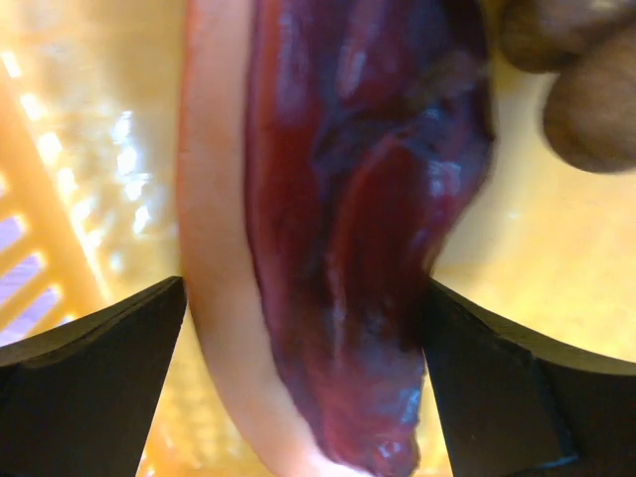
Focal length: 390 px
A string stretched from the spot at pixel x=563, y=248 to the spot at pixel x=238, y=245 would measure 4.6 in.
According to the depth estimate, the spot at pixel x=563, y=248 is 5.5 in from the camera.
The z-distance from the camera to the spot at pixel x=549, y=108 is 3.0 in.
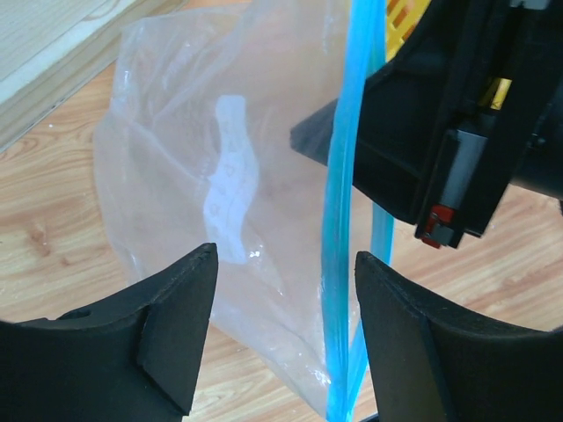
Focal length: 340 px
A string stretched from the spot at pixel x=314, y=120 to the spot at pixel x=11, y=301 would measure 13.3 in.
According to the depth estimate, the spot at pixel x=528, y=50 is 3.2 in from the camera.
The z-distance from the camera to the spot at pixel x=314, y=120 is 6.5 in.
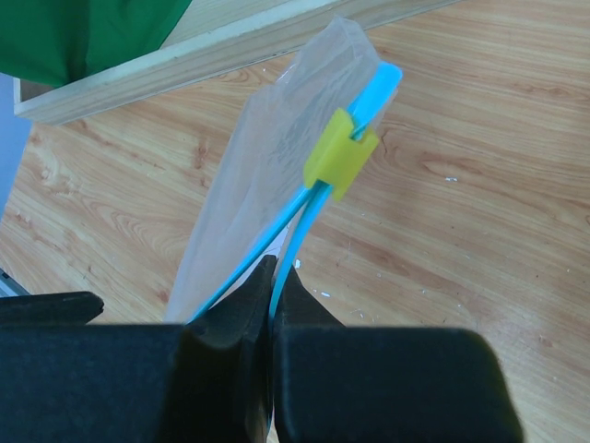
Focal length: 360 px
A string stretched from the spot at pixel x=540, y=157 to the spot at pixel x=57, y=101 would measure 20.6 in.
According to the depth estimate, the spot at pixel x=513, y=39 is 11.4 in from the camera.
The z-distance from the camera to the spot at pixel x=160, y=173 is 17.0 in.
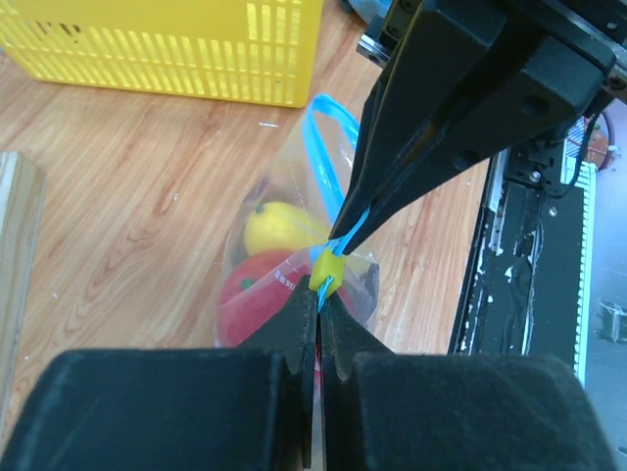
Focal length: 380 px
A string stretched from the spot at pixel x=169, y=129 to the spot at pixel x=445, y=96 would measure 18.3 in.
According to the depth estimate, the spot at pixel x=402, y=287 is 16.8 in from the camera.
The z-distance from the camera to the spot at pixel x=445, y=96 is 4.6 in.
